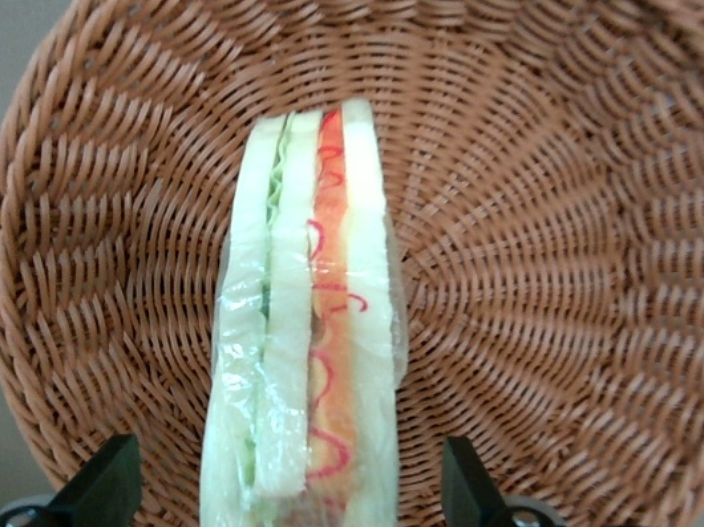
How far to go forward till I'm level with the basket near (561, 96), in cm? 6.6
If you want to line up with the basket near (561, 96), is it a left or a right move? right
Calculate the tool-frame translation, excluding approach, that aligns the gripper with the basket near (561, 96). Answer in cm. right: 10.6 / up: 11.8
